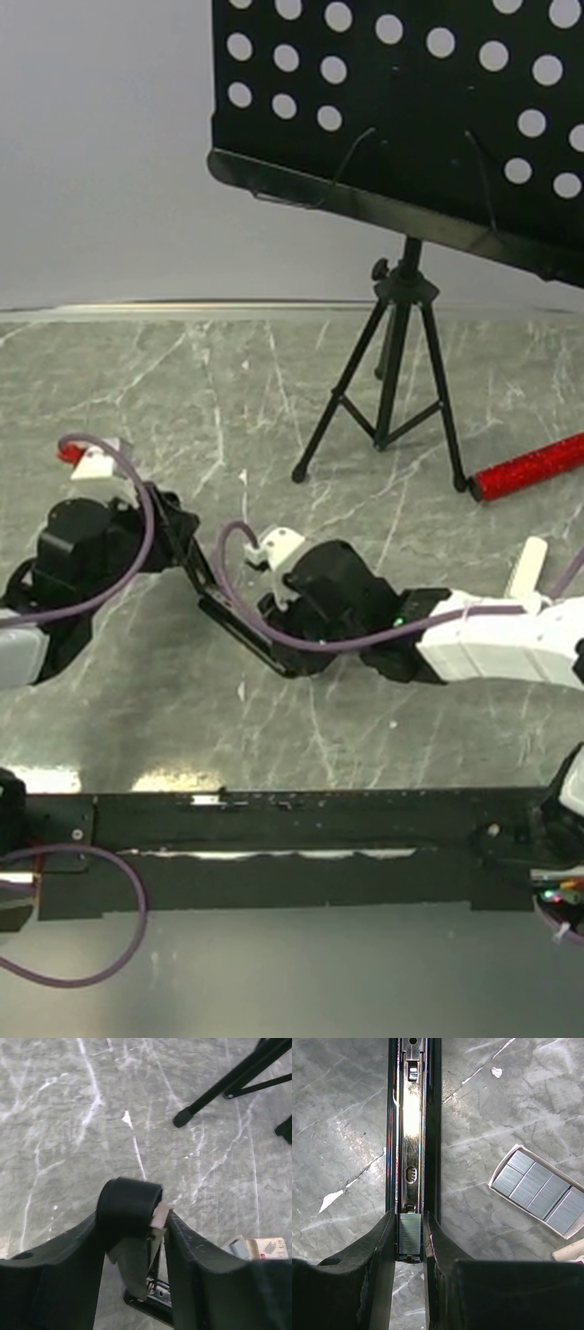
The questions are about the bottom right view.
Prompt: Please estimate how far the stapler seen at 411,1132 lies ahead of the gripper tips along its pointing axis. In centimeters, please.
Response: 2.6 cm

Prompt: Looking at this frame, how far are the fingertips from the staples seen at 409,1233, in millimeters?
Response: 16 mm

